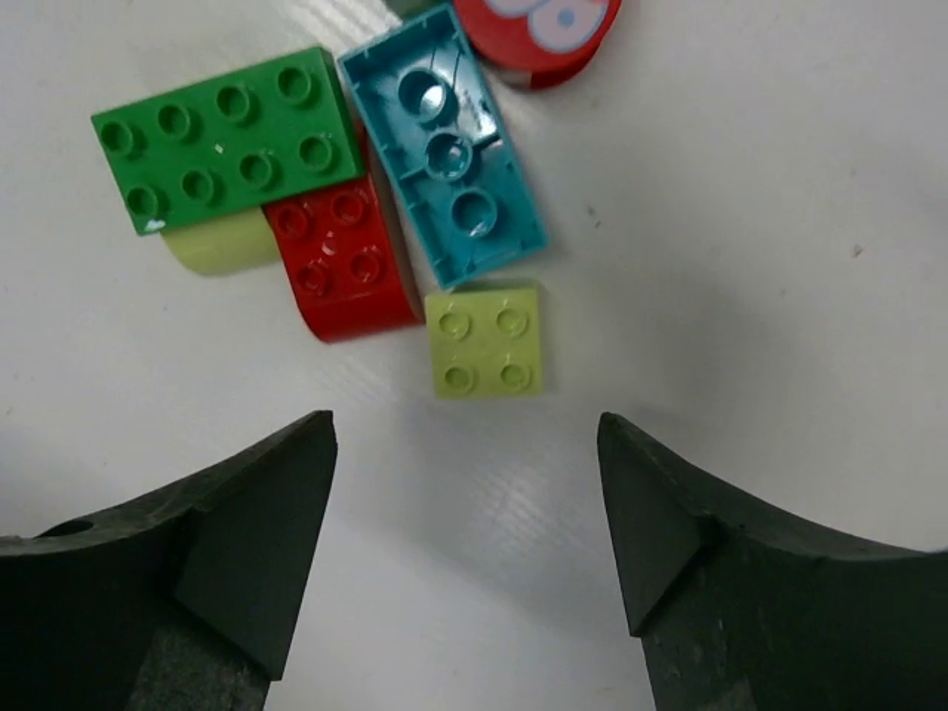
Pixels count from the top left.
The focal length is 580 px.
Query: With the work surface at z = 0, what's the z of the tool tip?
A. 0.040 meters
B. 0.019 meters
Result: A. 0.040 meters
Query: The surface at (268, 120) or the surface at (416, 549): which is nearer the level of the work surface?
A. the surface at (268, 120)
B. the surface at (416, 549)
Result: B. the surface at (416, 549)
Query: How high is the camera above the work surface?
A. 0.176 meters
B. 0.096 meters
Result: A. 0.176 meters
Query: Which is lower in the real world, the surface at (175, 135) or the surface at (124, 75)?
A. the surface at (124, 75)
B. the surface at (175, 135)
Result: A. the surface at (124, 75)
